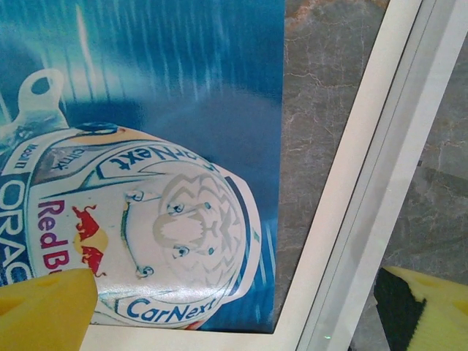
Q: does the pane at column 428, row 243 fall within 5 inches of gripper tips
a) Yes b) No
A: b
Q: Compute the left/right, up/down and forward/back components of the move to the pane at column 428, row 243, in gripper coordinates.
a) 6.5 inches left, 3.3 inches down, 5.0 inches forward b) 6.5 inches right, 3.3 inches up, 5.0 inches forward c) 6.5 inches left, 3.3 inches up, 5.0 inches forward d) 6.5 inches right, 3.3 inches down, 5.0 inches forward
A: d
